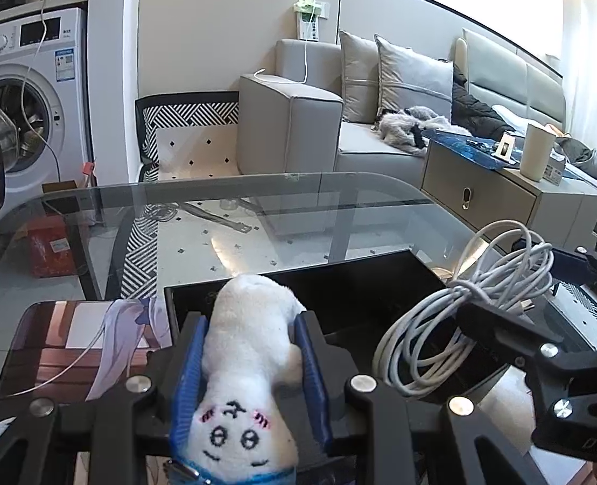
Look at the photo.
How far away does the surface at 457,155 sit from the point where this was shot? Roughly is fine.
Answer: about 84 centimetres
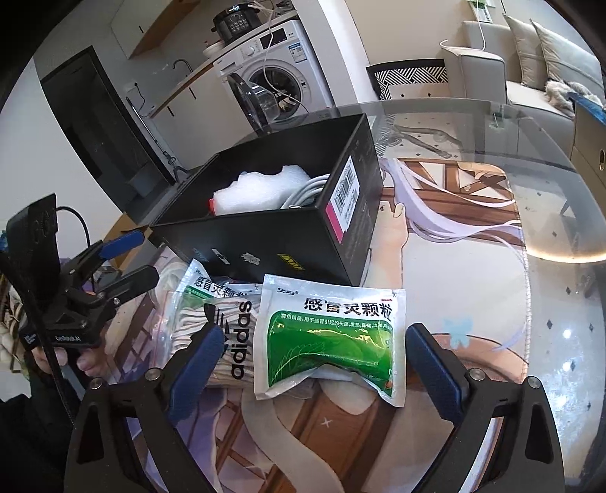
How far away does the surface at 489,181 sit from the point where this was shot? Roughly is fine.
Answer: about 16 centimetres
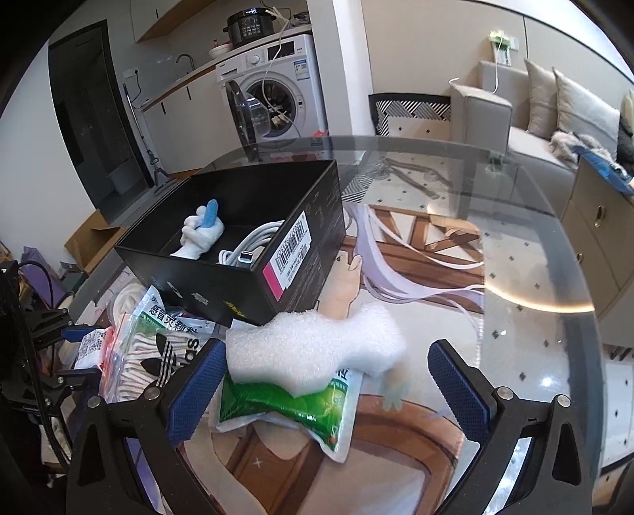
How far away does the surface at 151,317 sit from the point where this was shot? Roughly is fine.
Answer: about 16 centimetres
